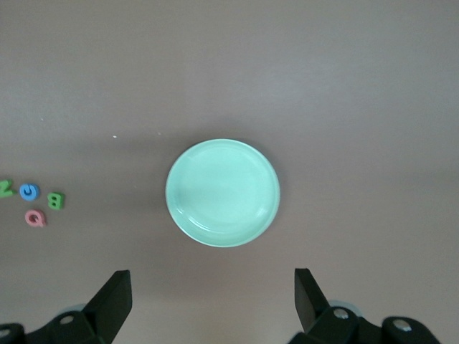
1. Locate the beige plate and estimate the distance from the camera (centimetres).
not in frame
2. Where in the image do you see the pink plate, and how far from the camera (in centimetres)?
not visible
